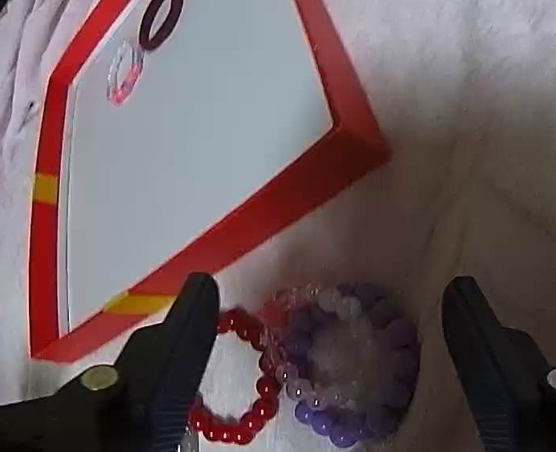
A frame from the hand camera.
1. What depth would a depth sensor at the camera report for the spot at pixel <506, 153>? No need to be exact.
around 14 centimeters
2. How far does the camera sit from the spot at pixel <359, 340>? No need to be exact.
around 16 centimeters
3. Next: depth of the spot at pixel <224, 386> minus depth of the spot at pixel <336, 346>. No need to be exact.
around 4 centimeters
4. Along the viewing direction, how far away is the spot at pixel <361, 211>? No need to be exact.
around 17 centimeters
